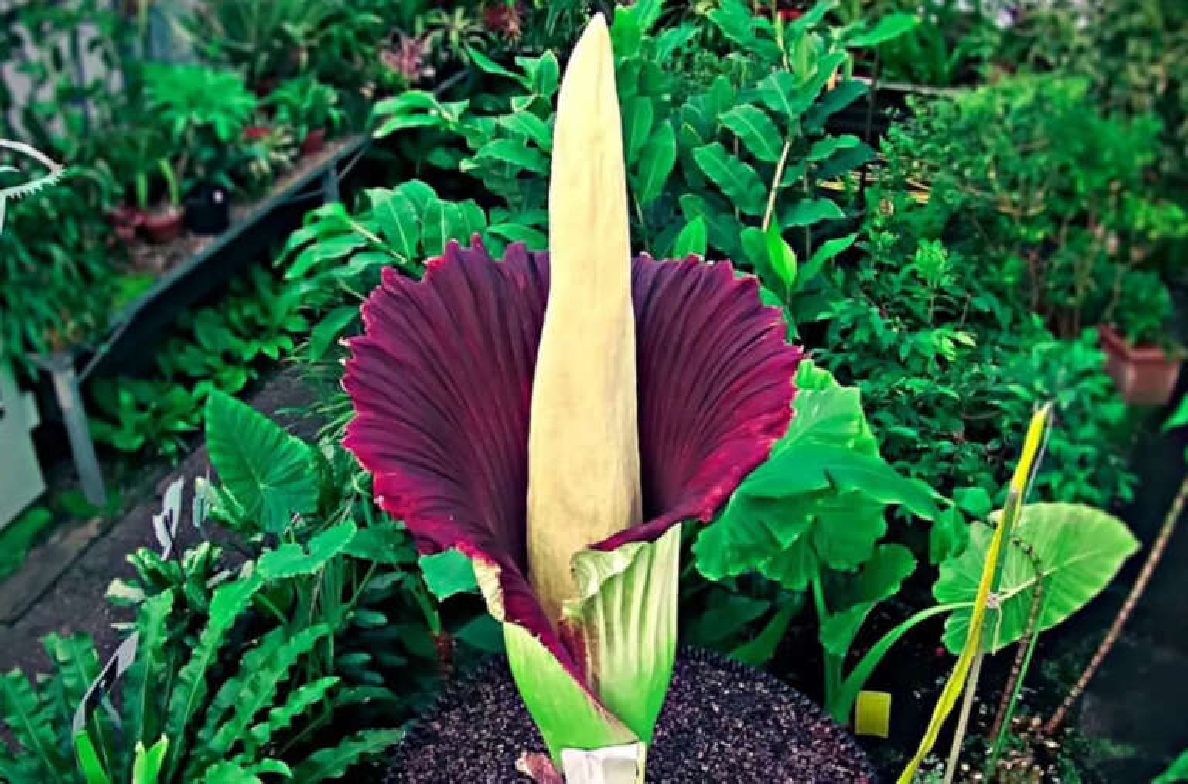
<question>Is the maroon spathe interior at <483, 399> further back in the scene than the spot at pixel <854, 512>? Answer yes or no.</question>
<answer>no</answer>
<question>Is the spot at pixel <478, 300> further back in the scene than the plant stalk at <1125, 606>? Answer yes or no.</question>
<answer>yes</answer>
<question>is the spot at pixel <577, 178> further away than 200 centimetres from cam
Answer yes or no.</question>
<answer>yes</answer>
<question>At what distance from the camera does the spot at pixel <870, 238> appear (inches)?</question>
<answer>Around 224 inches.</answer>
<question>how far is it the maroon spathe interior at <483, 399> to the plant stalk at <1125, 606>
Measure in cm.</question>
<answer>Close to 155 centimetres.</answer>
